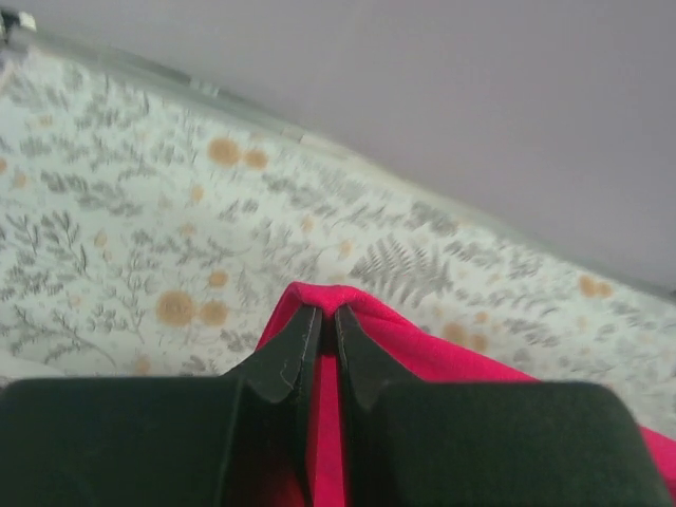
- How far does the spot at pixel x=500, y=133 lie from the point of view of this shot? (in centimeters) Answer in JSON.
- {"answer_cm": 49.7}
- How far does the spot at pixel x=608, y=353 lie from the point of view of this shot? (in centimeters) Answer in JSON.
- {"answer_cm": 65.5}
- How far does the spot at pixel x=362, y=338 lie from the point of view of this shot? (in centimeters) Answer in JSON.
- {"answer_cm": 10.3}
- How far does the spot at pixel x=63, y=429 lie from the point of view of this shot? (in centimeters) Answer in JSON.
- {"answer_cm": 3.1}
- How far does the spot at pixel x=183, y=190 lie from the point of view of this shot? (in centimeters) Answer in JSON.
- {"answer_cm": 48.3}
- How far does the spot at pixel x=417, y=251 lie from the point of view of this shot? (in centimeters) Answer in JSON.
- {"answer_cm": 57.8}
